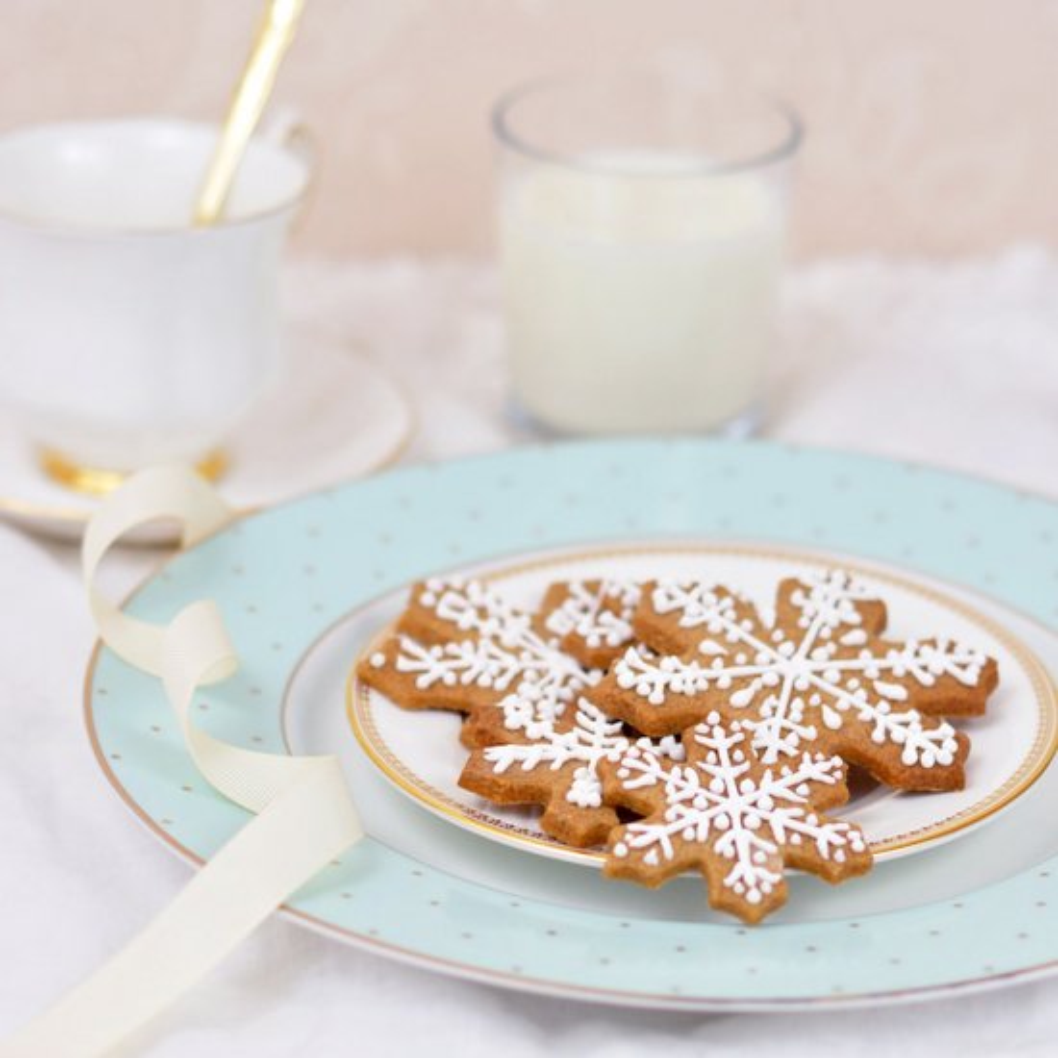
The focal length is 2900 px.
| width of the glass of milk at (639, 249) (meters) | 0.081 |
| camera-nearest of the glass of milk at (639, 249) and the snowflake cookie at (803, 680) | snowflake cookie |
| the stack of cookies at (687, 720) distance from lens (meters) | 0.639 |
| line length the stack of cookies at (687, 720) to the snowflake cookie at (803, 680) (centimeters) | 3.0 |
